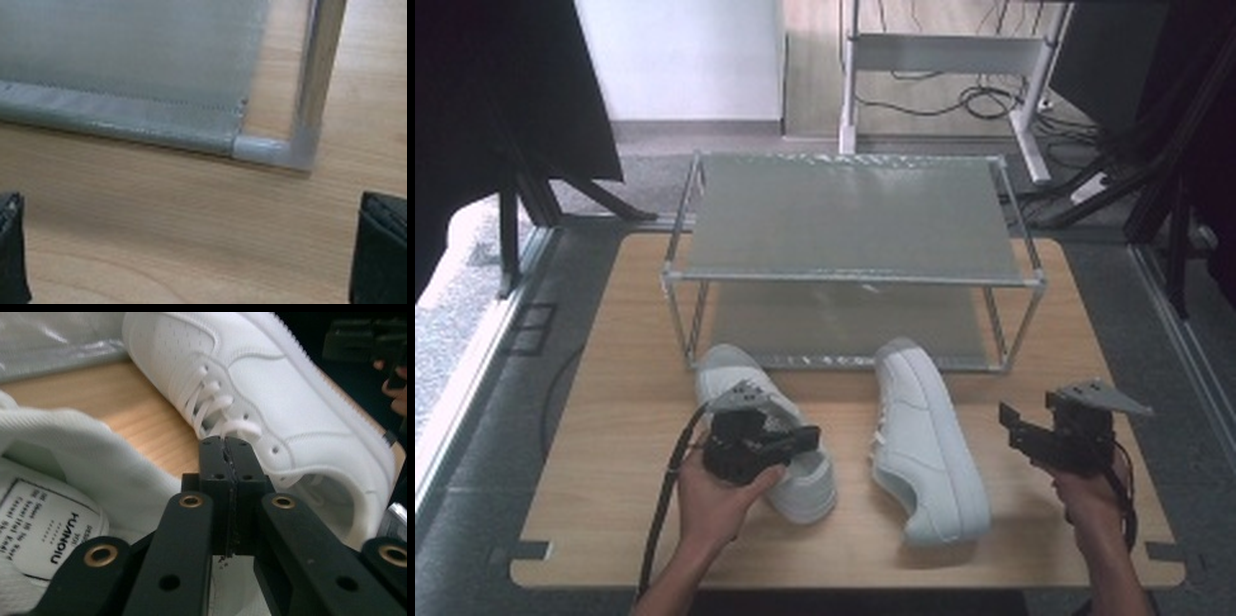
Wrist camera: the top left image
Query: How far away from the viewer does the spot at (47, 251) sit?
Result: Around 20.9 centimetres
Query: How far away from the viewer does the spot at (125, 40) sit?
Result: Around 30.4 centimetres
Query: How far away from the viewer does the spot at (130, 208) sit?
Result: Around 22.5 centimetres
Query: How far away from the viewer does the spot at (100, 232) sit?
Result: Around 21.6 centimetres
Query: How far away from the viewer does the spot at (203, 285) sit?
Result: Around 20.1 centimetres
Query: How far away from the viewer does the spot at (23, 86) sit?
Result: Around 27.1 centimetres
